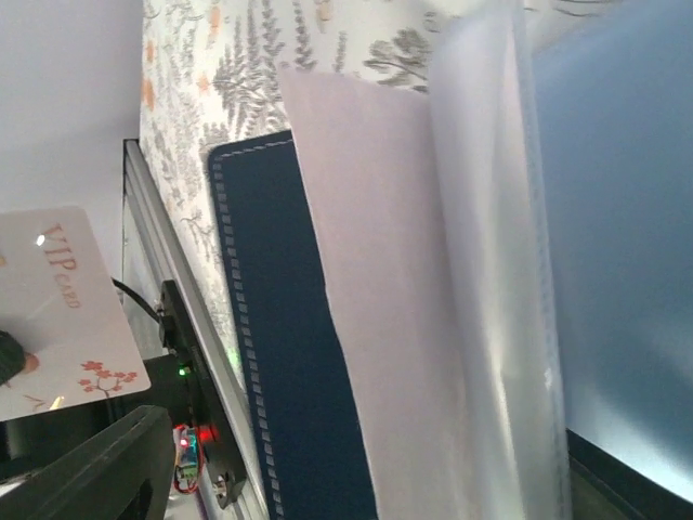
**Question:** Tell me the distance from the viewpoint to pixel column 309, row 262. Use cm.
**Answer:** around 11.6 cm

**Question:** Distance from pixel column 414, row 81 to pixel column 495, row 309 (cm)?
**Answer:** around 9.1 cm

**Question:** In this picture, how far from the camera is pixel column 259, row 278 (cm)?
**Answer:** around 11.6 cm

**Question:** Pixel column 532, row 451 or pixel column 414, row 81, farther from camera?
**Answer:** pixel column 414, row 81

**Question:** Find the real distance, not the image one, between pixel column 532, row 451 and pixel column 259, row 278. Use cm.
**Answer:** around 7.1 cm

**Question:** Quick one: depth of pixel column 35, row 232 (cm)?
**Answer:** around 11.6 cm

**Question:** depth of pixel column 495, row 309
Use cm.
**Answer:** around 8.6 cm

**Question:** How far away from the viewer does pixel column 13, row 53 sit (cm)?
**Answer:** around 41.9 cm

